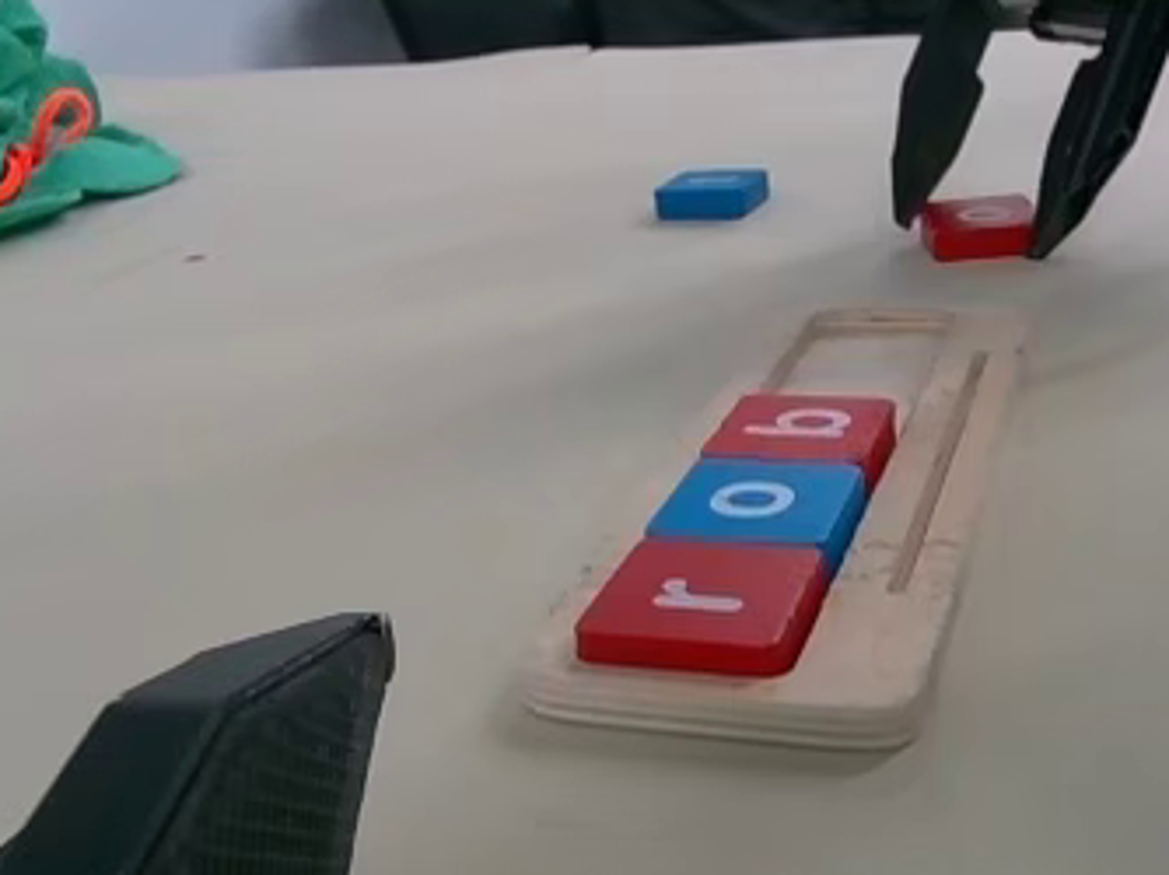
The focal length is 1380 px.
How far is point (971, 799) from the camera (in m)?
0.180
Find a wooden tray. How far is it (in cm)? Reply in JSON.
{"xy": [855, 698], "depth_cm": 18.7}
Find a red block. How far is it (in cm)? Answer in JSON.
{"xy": [726, 610], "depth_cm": 20.0}
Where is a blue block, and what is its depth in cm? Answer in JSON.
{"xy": [796, 505], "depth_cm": 22.7}
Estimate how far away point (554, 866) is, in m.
0.176
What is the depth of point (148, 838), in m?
0.064
